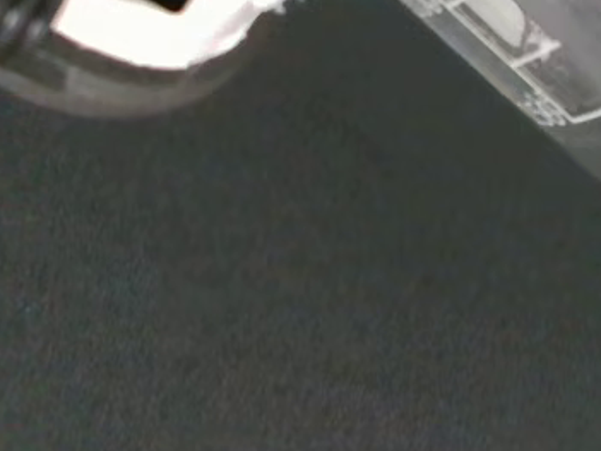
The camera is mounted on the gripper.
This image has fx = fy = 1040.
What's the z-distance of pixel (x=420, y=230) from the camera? Roughly 11.0 inches.
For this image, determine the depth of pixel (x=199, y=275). Roughly 10.7 inches.
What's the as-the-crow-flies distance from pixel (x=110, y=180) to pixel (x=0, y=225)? Roughly 1.1 inches.
